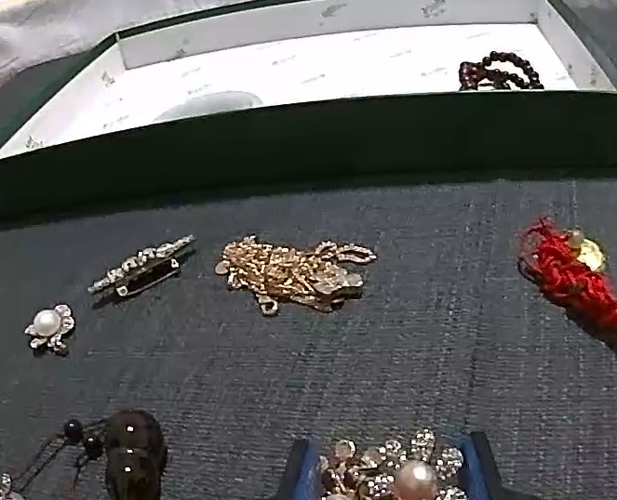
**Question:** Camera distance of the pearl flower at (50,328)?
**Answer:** 19.5 centimeters

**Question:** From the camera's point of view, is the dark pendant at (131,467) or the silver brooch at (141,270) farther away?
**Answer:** The silver brooch

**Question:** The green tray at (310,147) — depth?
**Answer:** 23.2 centimeters

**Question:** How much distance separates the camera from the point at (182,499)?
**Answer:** 13.6 centimeters

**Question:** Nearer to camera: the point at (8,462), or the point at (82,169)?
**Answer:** The point at (8,462)

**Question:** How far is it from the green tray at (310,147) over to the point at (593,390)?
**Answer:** 14.6 centimeters

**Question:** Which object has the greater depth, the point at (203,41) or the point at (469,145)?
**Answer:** The point at (203,41)

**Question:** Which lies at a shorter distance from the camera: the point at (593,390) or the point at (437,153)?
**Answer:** The point at (593,390)

